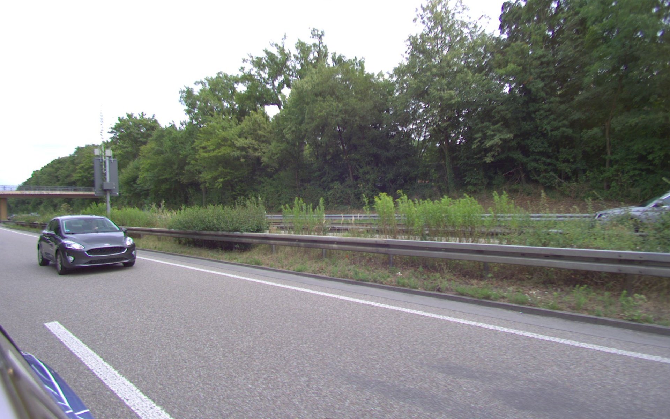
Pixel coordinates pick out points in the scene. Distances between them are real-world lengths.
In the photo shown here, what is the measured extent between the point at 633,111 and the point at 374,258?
19837 mm

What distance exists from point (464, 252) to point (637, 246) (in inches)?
92.0

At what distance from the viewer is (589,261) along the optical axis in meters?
5.01

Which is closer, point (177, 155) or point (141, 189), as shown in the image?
point (177, 155)

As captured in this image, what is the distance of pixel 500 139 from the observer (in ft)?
78.3

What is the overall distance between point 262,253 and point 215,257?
64.7 inches

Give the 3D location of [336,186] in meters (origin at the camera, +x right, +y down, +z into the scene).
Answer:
(0.61, -1.86, 31.46)

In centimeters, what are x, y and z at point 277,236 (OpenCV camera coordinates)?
(-142, 73, 944)

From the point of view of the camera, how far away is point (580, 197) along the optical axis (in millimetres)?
20097

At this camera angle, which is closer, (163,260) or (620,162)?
(163,260)

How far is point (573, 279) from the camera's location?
571 cm

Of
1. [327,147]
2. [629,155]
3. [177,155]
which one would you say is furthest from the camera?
[177,155]

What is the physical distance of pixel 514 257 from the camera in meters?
5.62

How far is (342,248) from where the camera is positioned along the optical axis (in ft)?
26.2

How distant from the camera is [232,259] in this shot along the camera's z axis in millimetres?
10288

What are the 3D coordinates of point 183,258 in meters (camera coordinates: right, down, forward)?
(-4.80, 1.59, 11.38)

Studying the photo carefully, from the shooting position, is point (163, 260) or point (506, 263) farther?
point (163, 260)

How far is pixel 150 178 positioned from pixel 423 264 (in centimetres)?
5119

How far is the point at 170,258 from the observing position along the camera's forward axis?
37.3 ft

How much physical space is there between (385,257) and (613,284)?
4185 mm

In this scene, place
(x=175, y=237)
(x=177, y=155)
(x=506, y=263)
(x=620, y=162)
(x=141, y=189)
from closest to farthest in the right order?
(x=506, y=263), (x=175, y=237), (x=620, y=162), (x=177, y=155), (x=141, y=189)

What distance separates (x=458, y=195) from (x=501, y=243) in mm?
20087

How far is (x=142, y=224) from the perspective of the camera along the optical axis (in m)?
17.1
